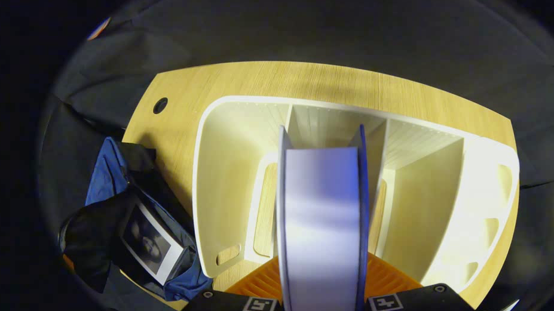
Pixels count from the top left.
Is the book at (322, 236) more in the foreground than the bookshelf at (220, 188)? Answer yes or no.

Yes

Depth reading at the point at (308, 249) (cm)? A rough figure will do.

About 8 cm from the camera.

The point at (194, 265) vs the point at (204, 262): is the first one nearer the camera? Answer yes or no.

No

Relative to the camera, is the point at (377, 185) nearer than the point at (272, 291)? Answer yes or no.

No

